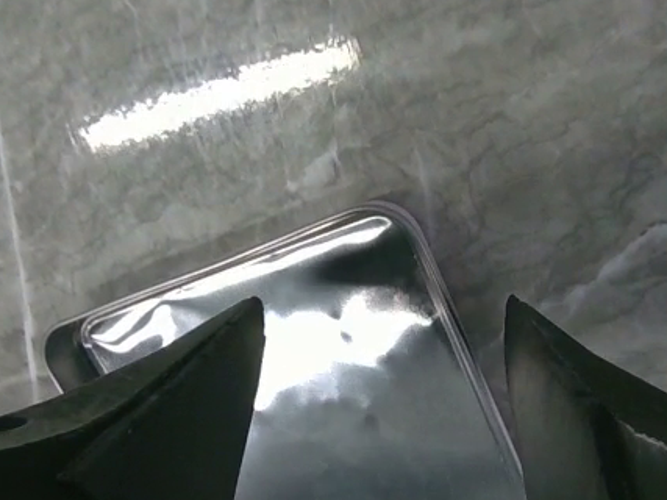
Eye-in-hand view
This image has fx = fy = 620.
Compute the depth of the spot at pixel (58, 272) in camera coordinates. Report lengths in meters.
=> 0.193 meters.
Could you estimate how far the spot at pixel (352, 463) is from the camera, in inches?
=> 7.3 inches.
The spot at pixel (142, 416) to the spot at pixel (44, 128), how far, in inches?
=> 4.8 inches.
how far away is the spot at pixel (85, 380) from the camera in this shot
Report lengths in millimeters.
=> 201 millimeters.
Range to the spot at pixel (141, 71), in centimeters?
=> 16.4 centimeters.
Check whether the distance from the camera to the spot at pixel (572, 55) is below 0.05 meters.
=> No.
